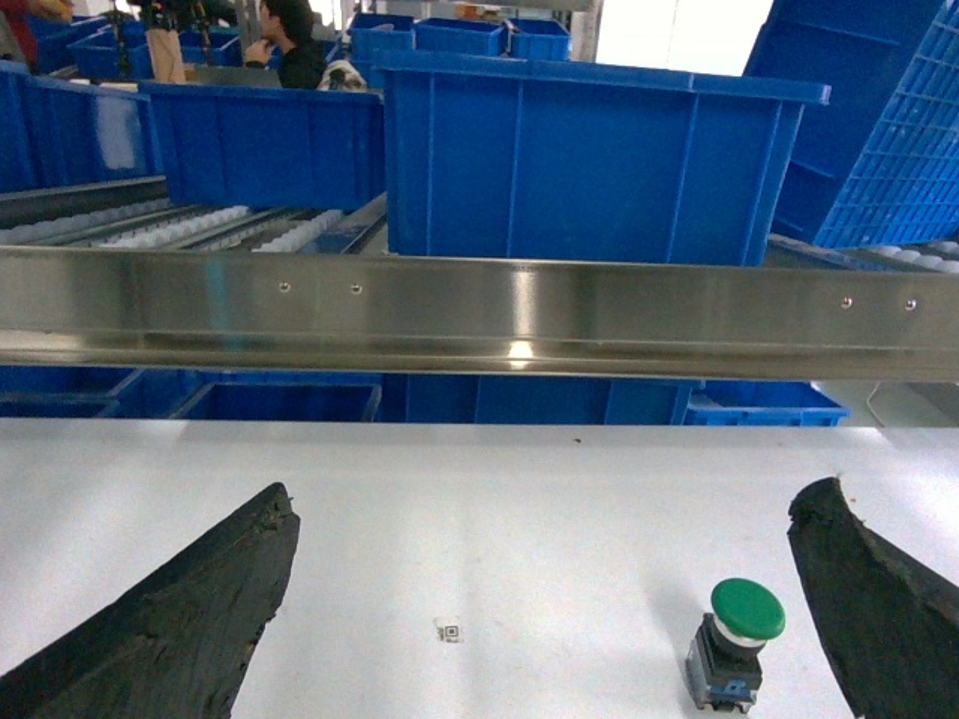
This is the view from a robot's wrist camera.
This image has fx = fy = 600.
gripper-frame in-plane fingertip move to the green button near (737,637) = 12.1 centimetres right, 20.6 centimetres down
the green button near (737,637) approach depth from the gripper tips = 12.6 centimetres
